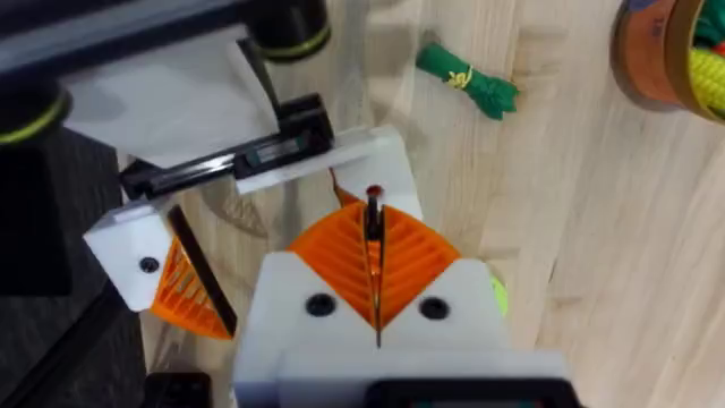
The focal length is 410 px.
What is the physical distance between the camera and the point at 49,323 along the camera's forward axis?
147.3cm

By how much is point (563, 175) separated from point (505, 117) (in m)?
0.09

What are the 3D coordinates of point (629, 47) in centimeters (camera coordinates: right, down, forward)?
(22.7, -13.1, 35.9)

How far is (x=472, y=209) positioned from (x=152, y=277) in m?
0.31

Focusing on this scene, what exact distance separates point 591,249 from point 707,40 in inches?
8.94

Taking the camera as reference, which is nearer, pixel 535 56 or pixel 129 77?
pixel 129 77

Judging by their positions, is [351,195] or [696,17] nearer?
[351,195]

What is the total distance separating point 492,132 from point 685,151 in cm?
21.2

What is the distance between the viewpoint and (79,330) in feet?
0.97

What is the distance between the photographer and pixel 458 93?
1.267 feet

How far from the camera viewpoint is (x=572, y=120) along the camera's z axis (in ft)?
1.33

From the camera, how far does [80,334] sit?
0.959ft

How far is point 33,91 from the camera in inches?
3.34

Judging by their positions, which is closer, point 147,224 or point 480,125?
point 147,224

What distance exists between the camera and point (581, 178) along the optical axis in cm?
42.8

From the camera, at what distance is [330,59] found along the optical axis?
365 millimetres

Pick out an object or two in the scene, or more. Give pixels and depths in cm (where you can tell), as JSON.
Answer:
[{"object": "orange bucket", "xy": [670, 57], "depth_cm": 31.2}, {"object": "white holder", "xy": [380, 153], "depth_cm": 21.2}, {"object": "thin black screw", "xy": [372, 204]}, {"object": "green vegetable", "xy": [465, 78], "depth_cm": 36.2}]

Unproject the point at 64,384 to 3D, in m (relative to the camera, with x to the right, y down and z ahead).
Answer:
(-0.196, 0.121, 0.267)
